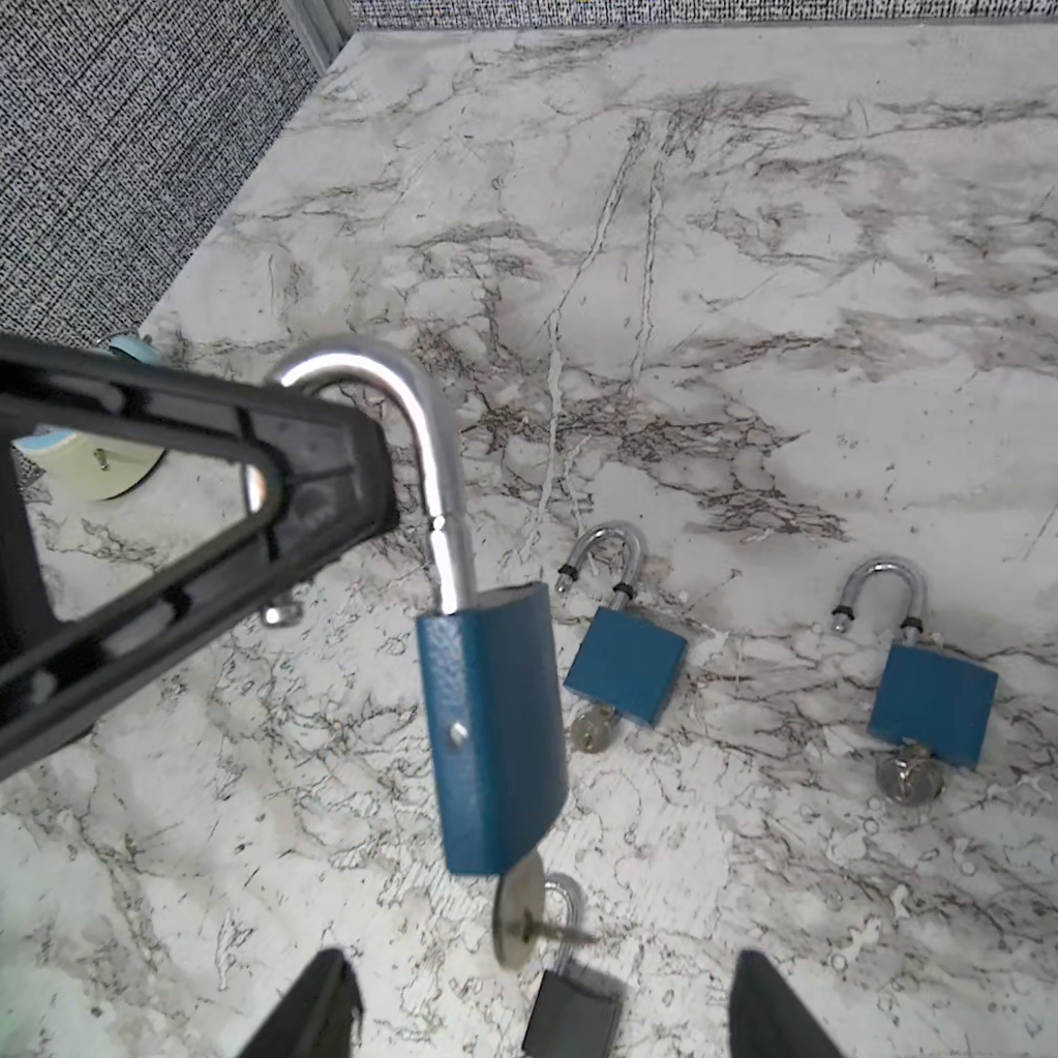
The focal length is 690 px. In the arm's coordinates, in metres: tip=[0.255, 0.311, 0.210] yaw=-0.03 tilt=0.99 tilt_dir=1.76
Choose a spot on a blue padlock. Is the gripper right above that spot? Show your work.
Blue padlock: pixel (494, 741)
Going straight down, the gripper lands at: (703, 985)
Offset right in the picture ≈ -0.001 m
Offset up in the picture ≈ 0.028 m
Picture right, in the arm's axes = (cos(yaw), sin(yaw)) = (cos(-0.03), sin(-0.03)) = (1.000, -0.030)
Picture up, in the arm's axes = (-sin(yaw), cos(yaw)) = (0.030, 1.000)
Move = offset right × picture right + offset up × picture up = -0.001 × (1.000, -0.030) + 0.028 × (0.030, 1.000) = (0.000, 0.028) m
Goal = tip + move = (0.255, 0.311) + (0.000, 0.028) = (0.255, 0.339) m
Length of the move = √(0.000² + 0.028²) = 0.028 m
Lined up (within 0.02 m)? 0.028 ≥ 0.02, so no
